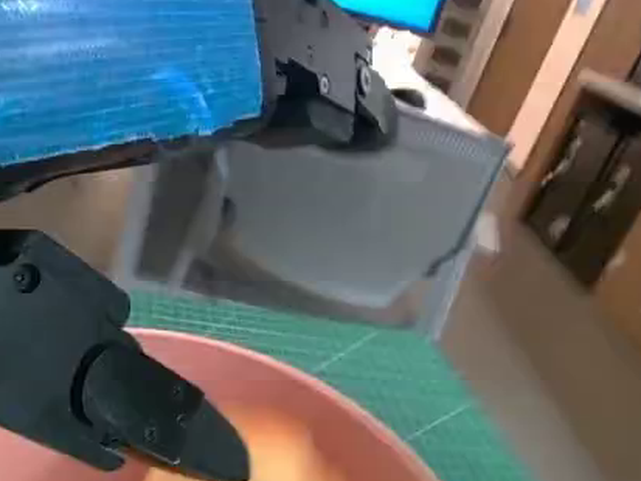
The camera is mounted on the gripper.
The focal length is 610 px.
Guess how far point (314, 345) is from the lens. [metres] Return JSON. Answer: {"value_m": 0.456}
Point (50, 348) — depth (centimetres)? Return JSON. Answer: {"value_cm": 9.5}
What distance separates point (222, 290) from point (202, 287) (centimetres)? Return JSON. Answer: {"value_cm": 5.4}
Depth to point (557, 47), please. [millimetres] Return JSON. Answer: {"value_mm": 3416}
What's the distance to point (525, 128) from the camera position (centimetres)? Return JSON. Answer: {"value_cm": 354.7}
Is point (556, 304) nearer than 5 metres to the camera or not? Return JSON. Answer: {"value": true}
